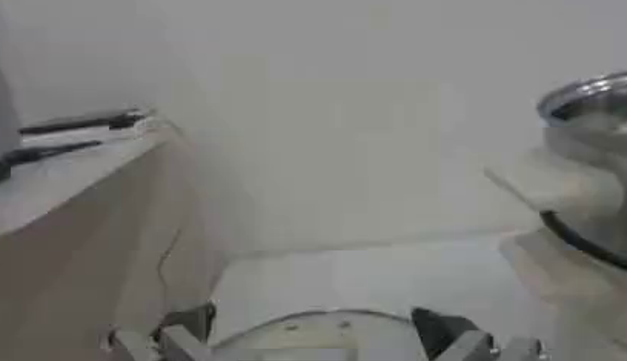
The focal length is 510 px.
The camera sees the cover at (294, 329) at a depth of 53.0 cm.
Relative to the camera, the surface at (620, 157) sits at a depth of 26.4 cm.
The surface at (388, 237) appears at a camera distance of 71.0 cm.
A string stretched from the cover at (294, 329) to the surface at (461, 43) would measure 39.9 cm.
